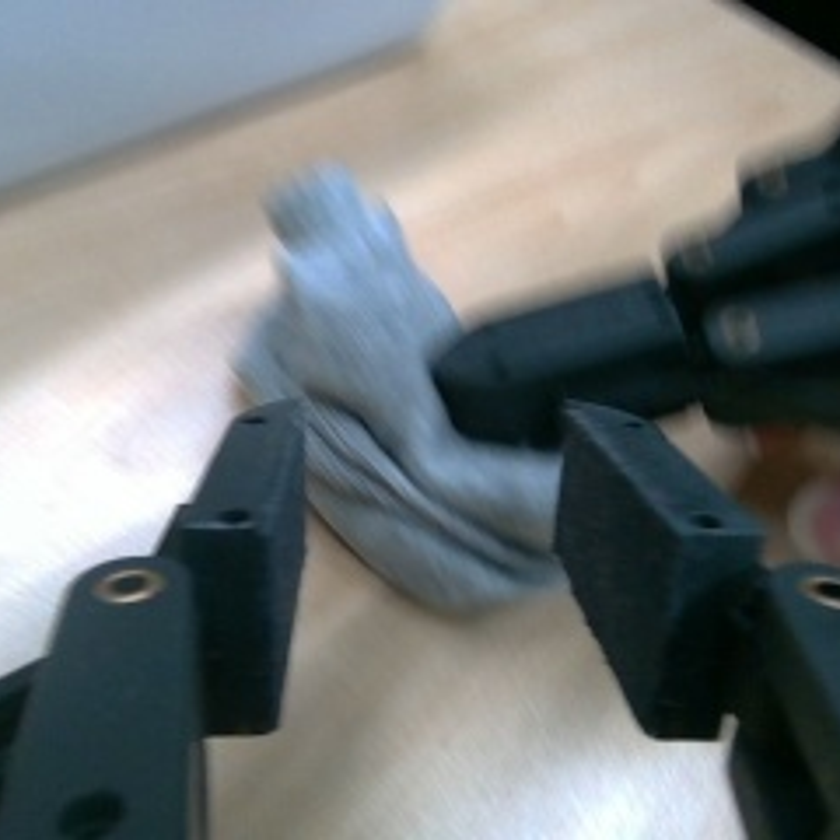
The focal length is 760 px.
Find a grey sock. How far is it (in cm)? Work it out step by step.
Location: (435, 498)
Edge pixels: (281, 256), (514, 597)
Size in pixels = √((514 − 281)² + (597 − 256)²) = 413 px
True size ≈ 7.0 cm
Depth = focal length × true size / size in pixels = 760 × 7.0 / 413 = 12.9 cm
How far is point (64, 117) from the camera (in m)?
0.167
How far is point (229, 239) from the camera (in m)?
0.181
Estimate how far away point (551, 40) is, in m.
0.304
